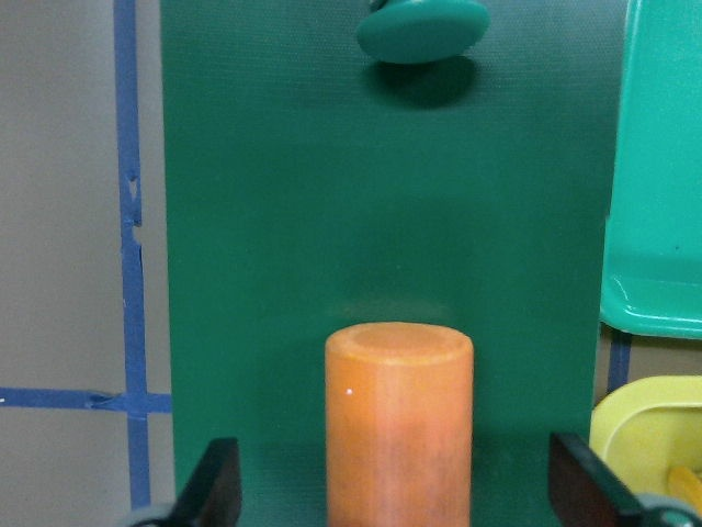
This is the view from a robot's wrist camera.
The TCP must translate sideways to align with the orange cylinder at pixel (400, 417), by 1 mm right.
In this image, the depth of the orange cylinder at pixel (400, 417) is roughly 140 mm.
